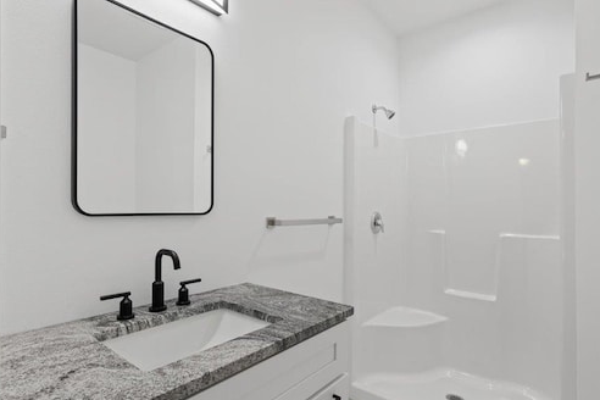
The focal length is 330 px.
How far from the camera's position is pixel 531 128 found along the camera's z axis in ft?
6.94

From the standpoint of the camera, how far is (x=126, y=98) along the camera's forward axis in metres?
1.06

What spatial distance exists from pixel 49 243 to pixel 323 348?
32.3 inches

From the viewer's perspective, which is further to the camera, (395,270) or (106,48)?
(395,270)

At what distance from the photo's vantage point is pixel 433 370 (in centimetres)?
224

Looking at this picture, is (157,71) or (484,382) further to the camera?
(484,382)

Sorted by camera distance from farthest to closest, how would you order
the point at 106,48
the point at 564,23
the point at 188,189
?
1. the point at 564,23
2. the point at 188,189
3. the point at 106,48

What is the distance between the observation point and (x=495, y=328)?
7.08 feet

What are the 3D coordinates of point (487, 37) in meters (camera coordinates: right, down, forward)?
(1.34, -1.16, 2.39)

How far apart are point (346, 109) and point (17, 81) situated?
166 cm

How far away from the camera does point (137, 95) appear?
1084 mm

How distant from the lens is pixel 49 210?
892mm

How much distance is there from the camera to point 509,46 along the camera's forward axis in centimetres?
231

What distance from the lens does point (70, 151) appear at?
0.94m

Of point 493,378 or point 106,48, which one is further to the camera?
point 493,378

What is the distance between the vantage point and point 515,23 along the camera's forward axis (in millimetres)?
2283

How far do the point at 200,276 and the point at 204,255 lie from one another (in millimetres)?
78

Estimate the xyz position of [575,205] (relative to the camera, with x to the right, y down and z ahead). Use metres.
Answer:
(1.04, 0.02, 1.26)

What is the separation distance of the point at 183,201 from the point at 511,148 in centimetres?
209

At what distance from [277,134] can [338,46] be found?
0.85 metres

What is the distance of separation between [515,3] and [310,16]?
4.96 ft

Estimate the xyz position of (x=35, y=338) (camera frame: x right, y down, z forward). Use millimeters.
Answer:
(-642, 337, 802)

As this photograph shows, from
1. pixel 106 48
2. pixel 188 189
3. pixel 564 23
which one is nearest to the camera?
pixel 106 48
